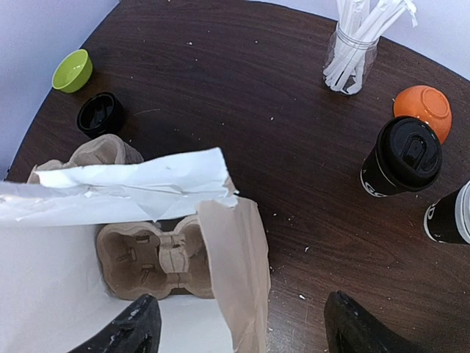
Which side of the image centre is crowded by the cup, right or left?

Right

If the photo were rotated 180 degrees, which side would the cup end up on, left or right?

Left

